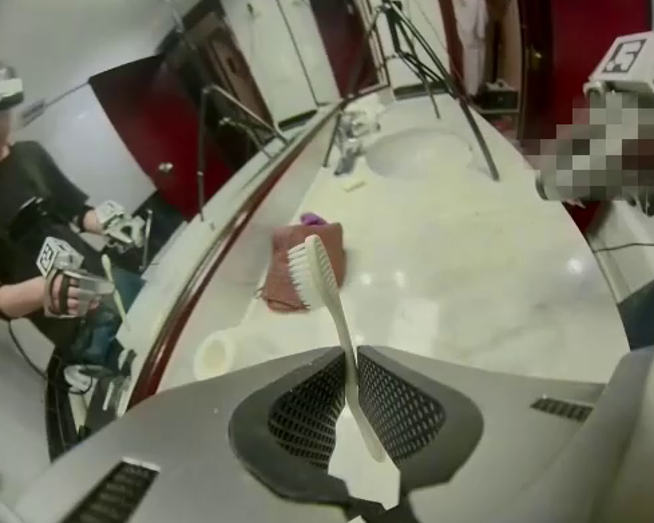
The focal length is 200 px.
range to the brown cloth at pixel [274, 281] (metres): 0.356
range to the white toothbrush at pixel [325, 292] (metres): 0.105
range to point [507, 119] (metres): 1.405
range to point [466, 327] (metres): 0.216
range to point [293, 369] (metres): 0.080
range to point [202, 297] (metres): 0.283
